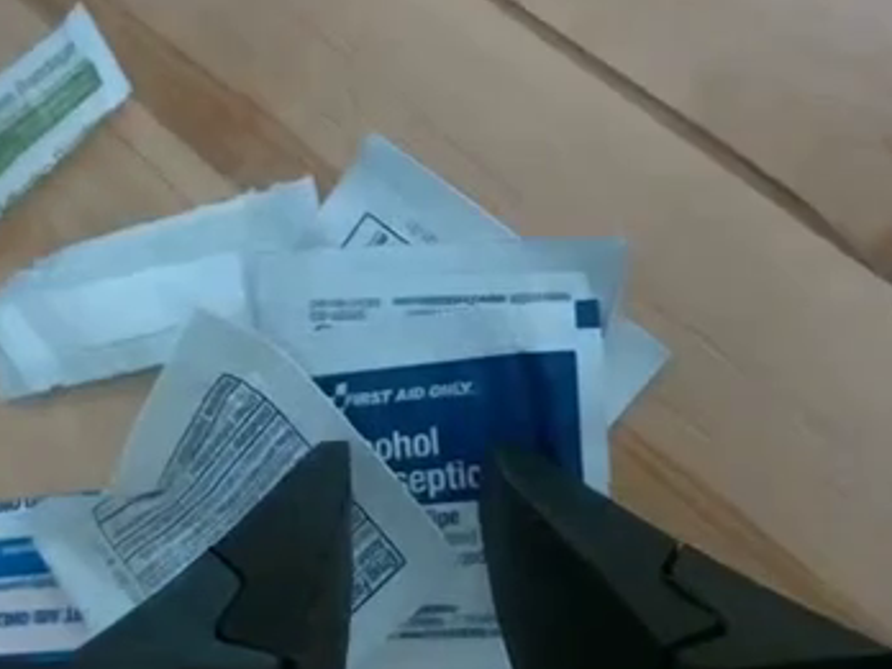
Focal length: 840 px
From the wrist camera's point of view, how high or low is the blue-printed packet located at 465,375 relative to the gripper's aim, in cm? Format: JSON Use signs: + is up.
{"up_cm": 1.2}

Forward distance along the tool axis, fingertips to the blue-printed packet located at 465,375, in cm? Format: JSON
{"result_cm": 0.9}

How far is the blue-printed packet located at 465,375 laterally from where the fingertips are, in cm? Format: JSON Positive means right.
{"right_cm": 0.4}

